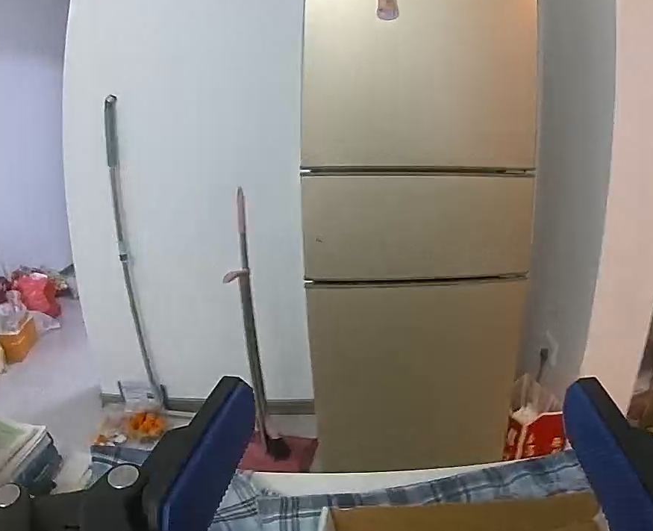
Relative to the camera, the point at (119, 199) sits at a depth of 1.5m.
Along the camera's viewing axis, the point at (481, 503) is 0.3m out.
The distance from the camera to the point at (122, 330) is 1.7m.
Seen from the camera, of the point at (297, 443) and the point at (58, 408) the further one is the point at (58, 408).
